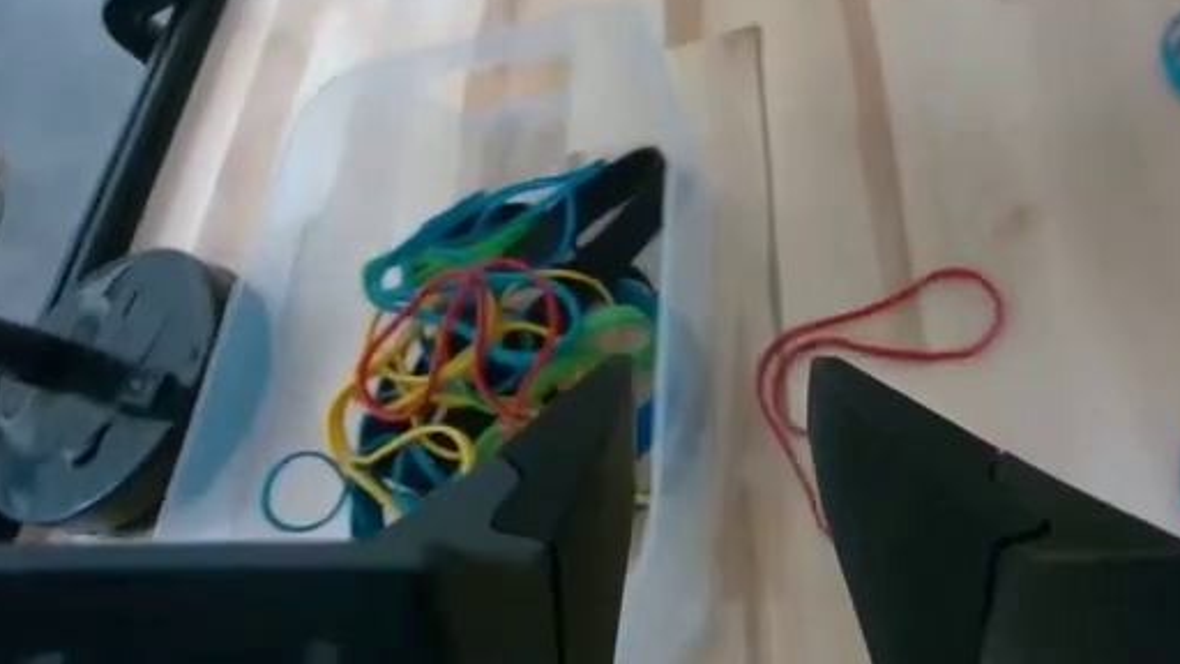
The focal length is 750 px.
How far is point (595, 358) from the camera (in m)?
0.239
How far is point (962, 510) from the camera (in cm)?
6.4
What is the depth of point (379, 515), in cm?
24.7
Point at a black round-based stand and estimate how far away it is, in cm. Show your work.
Position in the image: (88, 420)
Opposite edges: (48, 523), (138, 254)
Span in the image = √((138 - 48)² + (523 - 254)²) = 284 px
Physical span ≈ 11.9 cm
Depth = focal length · physical span / span in the image = 750 · 11.9 / 284 = 31.4 cm
